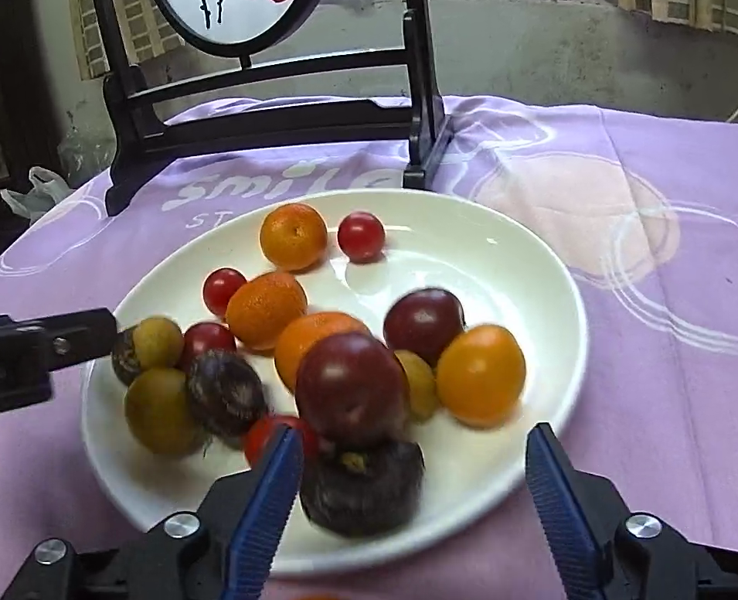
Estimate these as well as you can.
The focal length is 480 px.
> camera to the white plate seen at column 471, row 469 distance pls
Approx. 177 millimetres
> camera to the round painted screen seen at column 258, row 39 distance pls
Approx. 374 millimetres
> camera to the dark red plum seen at column 353, row 377 distance pls
Approx. 156 millimetres
> camera to the surface at column 151, row 448 distance pls
Approx. 193 millimetres
> camera to the surface at column 243, row 256 distance pls
Approx. 319 millimetres
